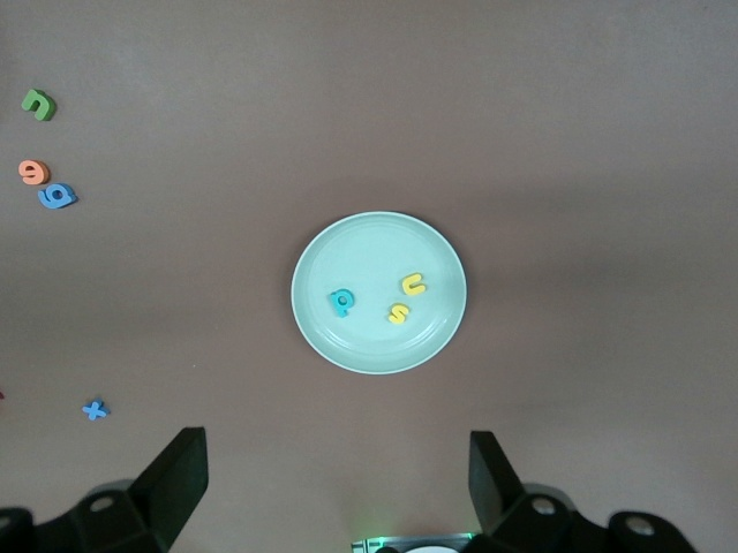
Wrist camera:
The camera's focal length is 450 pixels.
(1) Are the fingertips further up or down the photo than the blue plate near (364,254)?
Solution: down
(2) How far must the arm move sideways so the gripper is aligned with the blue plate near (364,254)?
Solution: right 0.6cm
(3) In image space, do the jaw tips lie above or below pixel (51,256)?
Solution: below
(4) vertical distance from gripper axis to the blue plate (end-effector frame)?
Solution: up 4.7cm
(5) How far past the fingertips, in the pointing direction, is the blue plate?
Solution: 35.1cm
